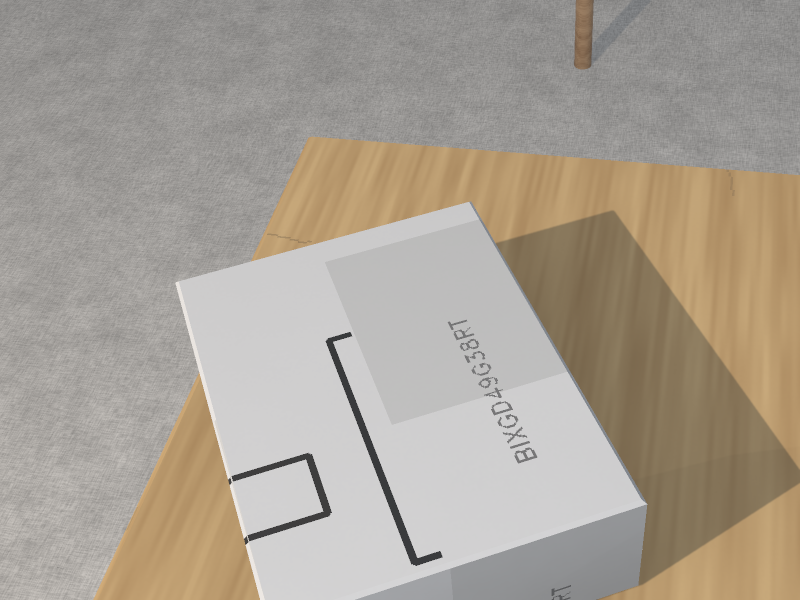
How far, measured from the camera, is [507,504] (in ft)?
0.691

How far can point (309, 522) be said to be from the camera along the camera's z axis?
211 millimetres

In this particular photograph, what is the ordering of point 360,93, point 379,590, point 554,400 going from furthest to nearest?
point 360,93 → point 554,400 → point 379,590

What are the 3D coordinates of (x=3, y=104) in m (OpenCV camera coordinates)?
(-0.669, -0.330, 1.984)

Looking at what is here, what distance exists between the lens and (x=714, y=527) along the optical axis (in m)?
0.237

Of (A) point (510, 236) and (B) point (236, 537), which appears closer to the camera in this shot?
(B) point (236, 537)

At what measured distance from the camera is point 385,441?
223mm

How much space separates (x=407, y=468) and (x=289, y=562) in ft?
0.093

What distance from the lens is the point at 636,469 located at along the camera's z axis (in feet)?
0.815

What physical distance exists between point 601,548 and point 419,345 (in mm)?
55

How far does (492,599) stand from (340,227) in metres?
0.126

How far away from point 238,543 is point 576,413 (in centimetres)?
7.6

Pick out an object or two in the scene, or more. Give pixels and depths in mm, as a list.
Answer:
- box (407, 424): 226 mm

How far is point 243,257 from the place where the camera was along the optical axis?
1661 mm

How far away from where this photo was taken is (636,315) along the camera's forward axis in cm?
28.0

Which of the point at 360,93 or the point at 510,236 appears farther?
the point at 360,93

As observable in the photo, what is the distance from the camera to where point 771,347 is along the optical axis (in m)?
0.270

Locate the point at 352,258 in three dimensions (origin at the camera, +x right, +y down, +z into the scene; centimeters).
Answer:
(-1.0, -0.9, 26.0)
